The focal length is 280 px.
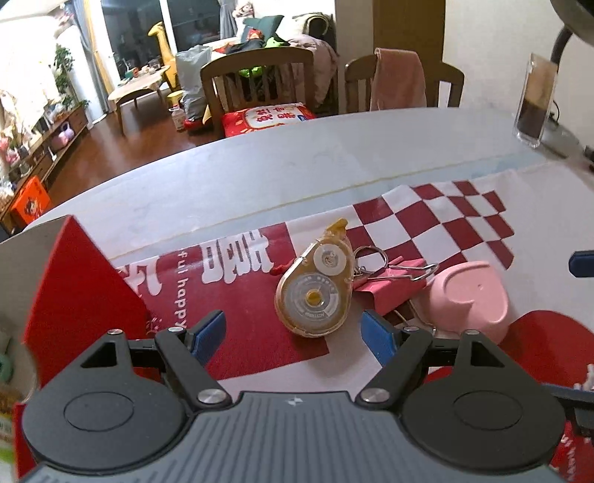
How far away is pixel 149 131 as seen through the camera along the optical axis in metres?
2.354

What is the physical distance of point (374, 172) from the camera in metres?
0.292

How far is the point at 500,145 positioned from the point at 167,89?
3867 millimetres

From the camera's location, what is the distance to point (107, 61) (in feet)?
9.222

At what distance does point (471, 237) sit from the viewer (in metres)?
0.205

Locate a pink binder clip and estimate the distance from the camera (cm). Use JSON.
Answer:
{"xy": [390, 288], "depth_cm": 17.2}

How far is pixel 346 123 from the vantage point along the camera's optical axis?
14.85 inches

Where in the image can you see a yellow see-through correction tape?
(316, 294)

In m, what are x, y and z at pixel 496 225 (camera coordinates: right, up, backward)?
(0.204, 0.023, -0.224)

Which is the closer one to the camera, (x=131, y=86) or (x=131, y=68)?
(x=131, y=86)

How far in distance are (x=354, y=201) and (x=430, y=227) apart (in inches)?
3.12

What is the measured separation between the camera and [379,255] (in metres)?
0.217

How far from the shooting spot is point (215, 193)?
0.293 metres

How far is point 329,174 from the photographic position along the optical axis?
295 mm

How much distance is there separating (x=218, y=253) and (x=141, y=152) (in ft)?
7.756

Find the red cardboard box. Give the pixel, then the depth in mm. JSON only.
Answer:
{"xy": [82, 282], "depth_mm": 124}

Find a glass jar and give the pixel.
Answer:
(535, 100)

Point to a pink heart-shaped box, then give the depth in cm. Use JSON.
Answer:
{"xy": [466, 297], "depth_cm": 15.6}

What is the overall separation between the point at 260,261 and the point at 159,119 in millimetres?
3055

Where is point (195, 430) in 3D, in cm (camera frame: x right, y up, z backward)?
(-2.0, -3.6, -4.4)

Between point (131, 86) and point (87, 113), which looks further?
point (87, 113)

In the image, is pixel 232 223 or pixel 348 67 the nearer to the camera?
pixel 232 223
